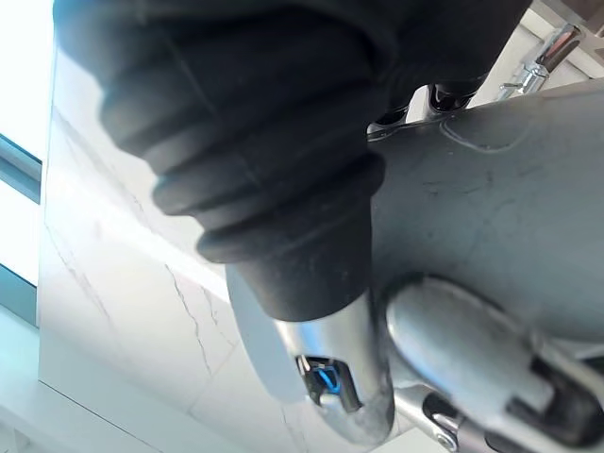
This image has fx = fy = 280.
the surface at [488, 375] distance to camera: 7 centimeters
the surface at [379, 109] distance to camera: 6 centimeters
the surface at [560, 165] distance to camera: 8 centimeters
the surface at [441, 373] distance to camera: 7 centimeters
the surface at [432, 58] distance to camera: 7 centimeters
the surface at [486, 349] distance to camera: 7 centimeters
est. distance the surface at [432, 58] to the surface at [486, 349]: 7 centimeters
